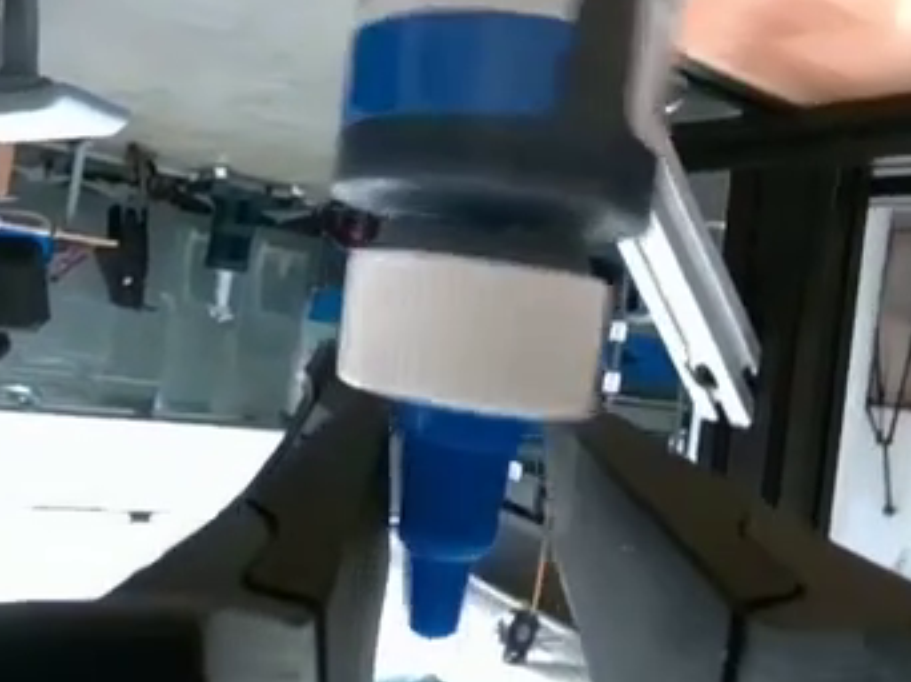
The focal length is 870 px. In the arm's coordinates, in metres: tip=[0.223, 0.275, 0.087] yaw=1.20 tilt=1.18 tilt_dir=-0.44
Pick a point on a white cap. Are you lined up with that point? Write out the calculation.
White cap: pixel (470, 329)
Where the gripper would land if lowered straight down: above the picture
Error right in the picture ~ -0.006 m
Error up in the picture ~ 0.033 m, after correcting for the viewing angle (in raw pixels, the point is below the landing spot)
Picture right, in the arm's axes = (cos(yaw), sin(yaw)) = (cos(1.20), sin(1.20)) = (0.362, 0.932)
Picture up, in the arm's axes = (-sin(yaw), cos(yaw)) = (-0.932, 0.362)
Move = error right * picture right + error up * picture up = -0.006 * (0.362, 0.932) + 0.033 * (-0.932, 0.362) = (-0.033, 0.006) m
Goal = tip + move = (0.223, 0.275) + (-0.033, 0.006) = (0.190, 0.281) m
Length of the move = sqrt((-0.033)**2 + 0.006**2) = 0.034 m
Lined up (within 0.02 m)? 0.034 >= 0.02, so no
